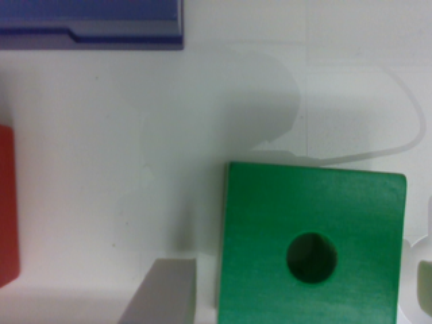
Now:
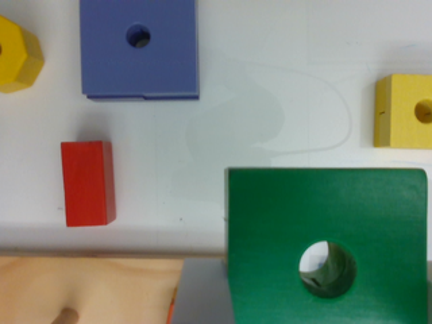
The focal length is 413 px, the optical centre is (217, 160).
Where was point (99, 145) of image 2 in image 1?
out of view
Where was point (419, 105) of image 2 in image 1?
out of view
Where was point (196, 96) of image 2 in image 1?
[177, 37]
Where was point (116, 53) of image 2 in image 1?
out of view
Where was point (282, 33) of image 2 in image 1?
out of view
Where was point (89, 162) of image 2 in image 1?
out of view
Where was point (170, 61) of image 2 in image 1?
out of view
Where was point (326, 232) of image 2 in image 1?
on the gripper
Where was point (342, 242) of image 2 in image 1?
on the gripper
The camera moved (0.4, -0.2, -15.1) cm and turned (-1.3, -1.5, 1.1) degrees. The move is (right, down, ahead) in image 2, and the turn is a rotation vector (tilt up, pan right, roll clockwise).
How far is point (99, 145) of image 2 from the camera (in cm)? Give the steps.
Match in image 1: out of view, so can't triangulate
Depth by eye: about 29.2 cm
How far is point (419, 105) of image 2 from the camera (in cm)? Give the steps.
Match in image 1: out of view, so can't triangulate
Depth by eye: about 30.5 cm
